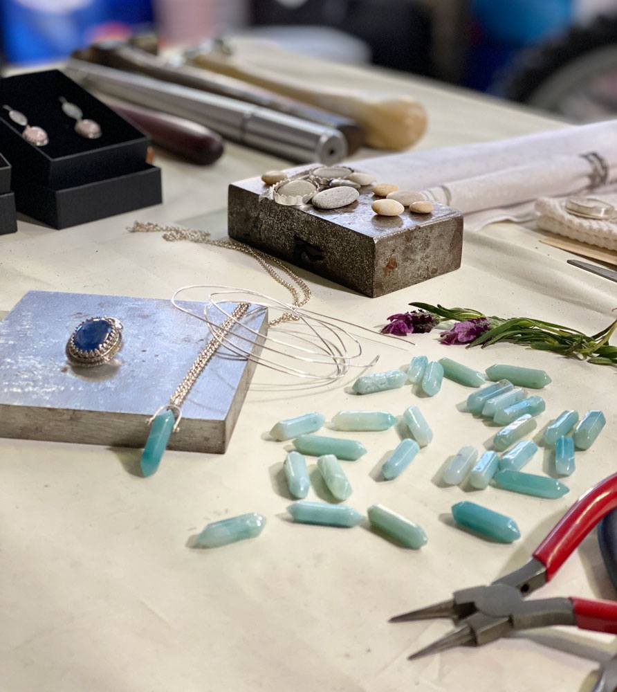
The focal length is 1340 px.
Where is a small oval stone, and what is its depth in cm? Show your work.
Location: (335, 197)
Edges: (312, 202), (359, 193)
Span in pixels = sqrt((359 - 312)^2 + (202 - 193)^2) = 48 px
True span ≈ 2.3 cm
Depth = focal length * true span / span in pixels = 1340 * 2.3 / 48 = 64.2 cm
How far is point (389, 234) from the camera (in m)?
0.603
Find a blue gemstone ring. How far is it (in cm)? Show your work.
Location: (95, 341)
Edges: (68, 359), (121, 323)
Span in pixels = sqrt((121 - 68)^2 + (359 - 323)^2) = 64 px
True span ≈ 2.5 cm
Depth = focal length * true span / span in pixels = 1340 * 2.5 / 64 = 52.3 cm
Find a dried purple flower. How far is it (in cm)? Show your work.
Location: (465, 331)
Edges: (440, 340), (489, 322)
Span in pixels = sqrt((489 - 440)^2 + (340 - 322)^2) = 52 px
True span ≈ 2.3 cm
Depth = focal length * true span / span in pixels = 1340 * 2.3 / 52 = 59.3 cm
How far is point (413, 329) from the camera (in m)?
0.582
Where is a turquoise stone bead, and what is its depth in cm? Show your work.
Location: (324, 514)
Edges: (287, 509), (362, 518)
Span in pixels = sqrt((362 - 287)^2 + (518 - 509)^2) = 76 px
True span ≈ 2.6 cm
Depth = focal length * true span / span in pixels = 1340 * 2.6 / 76 = 45.8 cm
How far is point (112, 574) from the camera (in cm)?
44.4
